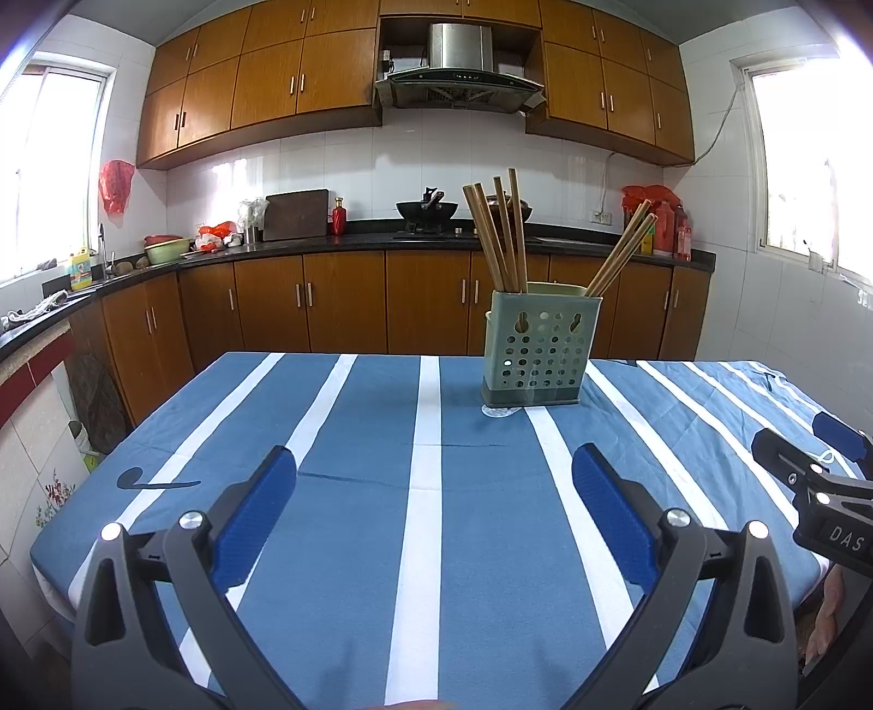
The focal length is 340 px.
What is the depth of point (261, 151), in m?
1.65
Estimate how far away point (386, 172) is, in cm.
178.1
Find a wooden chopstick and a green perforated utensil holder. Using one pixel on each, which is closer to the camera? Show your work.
Wooden chopstick: at (513, 272), depth ≈ 33.5 cm
Green perforated utensil holder: at (538, 333), depth ≈ 37.2 cm
Depths: 33.5 < 37.2
Closer: wooden chopstick
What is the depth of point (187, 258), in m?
1.49
